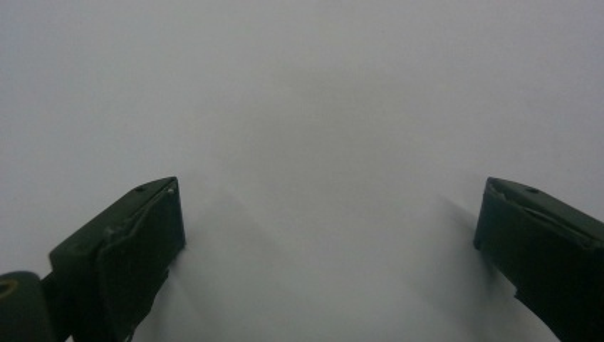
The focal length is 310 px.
far object the point at (455, 34) vs the point at (27, 185):
The point at (455, 34)
the point at (47, 50) or the point at (369, 285) farther away:
The point at (47, 50)
the point at (436, 144) camera range:
0.114 m
